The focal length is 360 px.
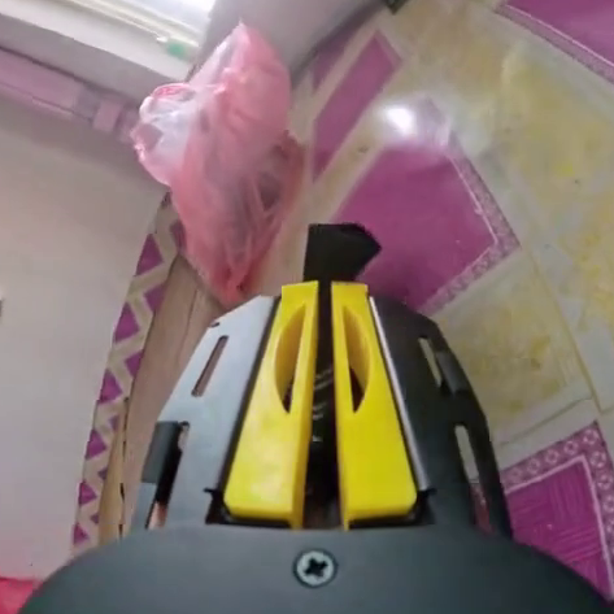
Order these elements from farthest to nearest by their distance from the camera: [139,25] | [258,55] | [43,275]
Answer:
[43,275], [139,25], [258,55]

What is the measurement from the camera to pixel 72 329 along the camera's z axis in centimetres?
189.6

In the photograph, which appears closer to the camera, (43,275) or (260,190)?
(260,190)

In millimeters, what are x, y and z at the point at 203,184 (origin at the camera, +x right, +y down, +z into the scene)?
(-163, -186, 536)

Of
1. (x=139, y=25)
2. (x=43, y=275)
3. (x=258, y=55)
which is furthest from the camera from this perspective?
(x=43, y=275)

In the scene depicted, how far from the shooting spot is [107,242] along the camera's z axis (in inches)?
74.53

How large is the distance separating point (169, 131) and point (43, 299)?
182.9cm

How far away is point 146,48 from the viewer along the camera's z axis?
116.6 centimetres

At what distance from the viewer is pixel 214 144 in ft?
1.658

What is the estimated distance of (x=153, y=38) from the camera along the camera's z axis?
3.789ft

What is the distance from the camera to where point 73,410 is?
1.967 metres

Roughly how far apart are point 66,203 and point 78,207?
0.243ft

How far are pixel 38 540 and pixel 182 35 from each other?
3.227 metres

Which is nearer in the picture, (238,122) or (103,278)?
(238,122)

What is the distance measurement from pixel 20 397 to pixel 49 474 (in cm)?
55.8

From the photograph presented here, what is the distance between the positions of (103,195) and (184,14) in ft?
3.571

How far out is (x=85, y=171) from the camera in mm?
1768

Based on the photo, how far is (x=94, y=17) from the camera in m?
1.052

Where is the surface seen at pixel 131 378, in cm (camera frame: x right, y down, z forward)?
(-105.3, 43.3, 205.2)

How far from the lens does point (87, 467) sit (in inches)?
79.82

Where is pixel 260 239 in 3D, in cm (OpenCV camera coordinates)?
(-7.3, -10.3, 55.6)

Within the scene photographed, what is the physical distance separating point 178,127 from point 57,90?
1.607 m
